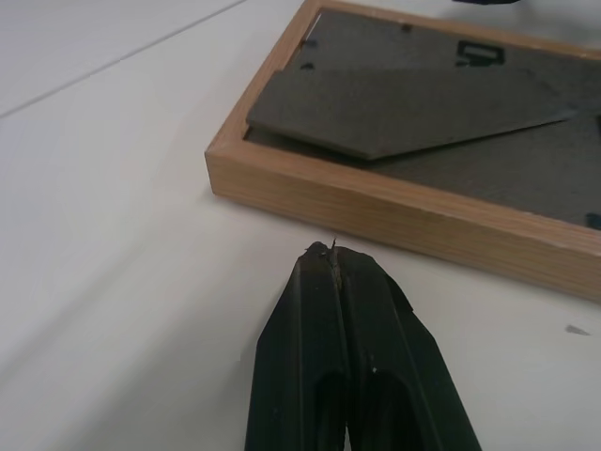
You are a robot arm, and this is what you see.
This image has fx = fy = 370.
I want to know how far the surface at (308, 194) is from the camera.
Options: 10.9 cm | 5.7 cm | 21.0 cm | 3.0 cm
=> 10.9 cm
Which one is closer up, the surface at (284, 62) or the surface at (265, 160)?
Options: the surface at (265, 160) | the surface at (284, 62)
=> the surface at (265, 160)
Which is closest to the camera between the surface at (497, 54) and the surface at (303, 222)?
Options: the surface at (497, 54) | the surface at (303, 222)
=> the surface at (303, 222)
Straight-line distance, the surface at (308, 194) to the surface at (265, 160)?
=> 1.6 cm
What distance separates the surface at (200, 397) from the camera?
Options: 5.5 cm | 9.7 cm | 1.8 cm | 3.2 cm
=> 9.7 cm
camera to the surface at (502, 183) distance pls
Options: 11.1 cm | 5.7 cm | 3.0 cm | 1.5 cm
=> 11.1 cm
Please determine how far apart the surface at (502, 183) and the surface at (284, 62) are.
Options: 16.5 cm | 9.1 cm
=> 9.1 cm
